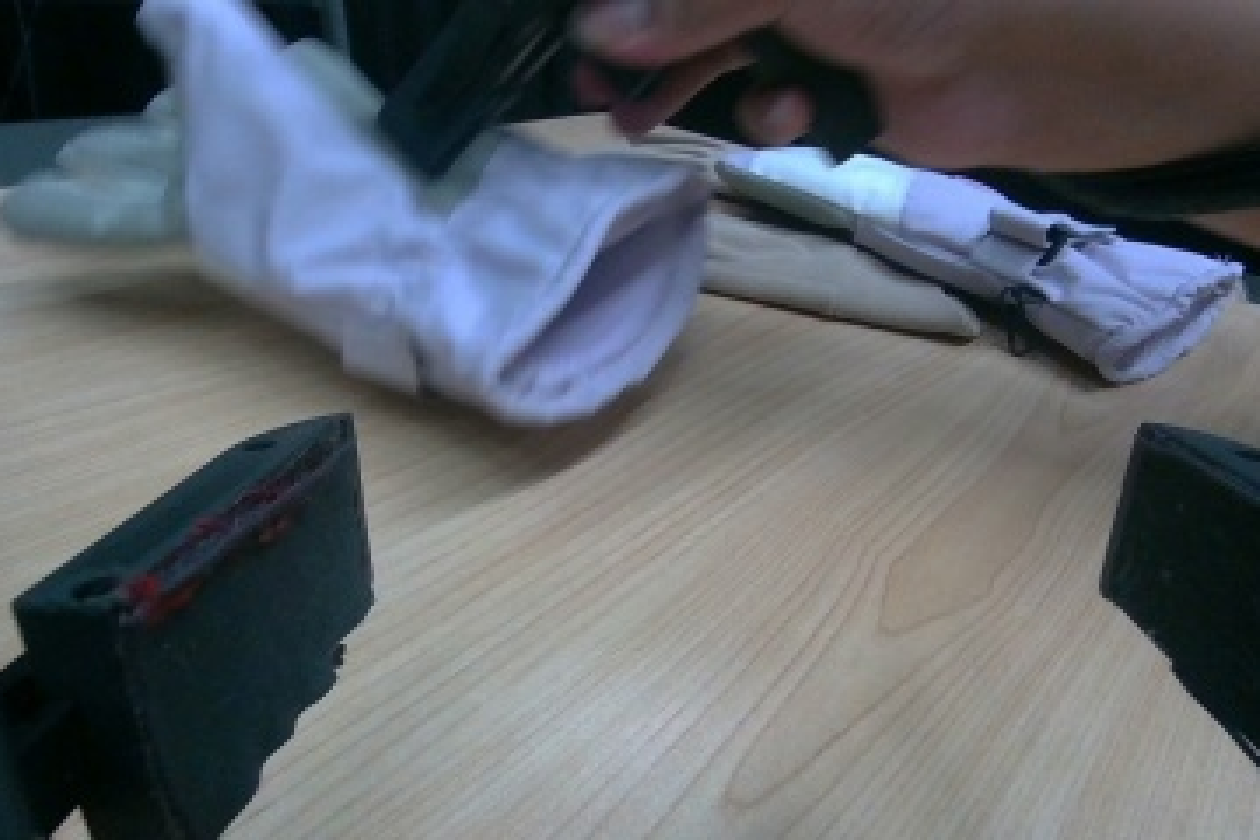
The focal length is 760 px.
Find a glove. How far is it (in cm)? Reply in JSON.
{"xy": [1125, 299], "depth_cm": 28.8}
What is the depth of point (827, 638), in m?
0.174
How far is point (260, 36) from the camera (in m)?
0.231
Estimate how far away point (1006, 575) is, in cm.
19.5
